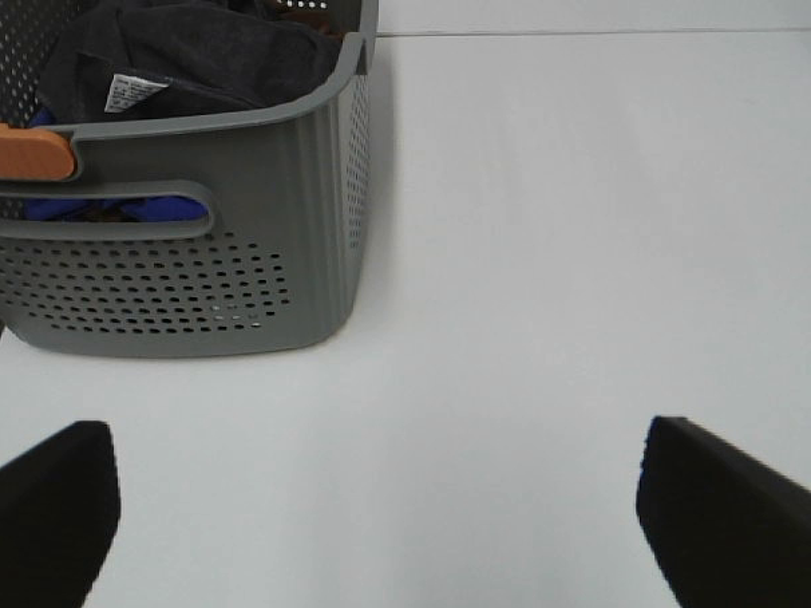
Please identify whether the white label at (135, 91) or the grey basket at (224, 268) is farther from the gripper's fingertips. white label
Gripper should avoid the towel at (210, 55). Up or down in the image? down
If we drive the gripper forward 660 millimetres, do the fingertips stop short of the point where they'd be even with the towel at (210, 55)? No
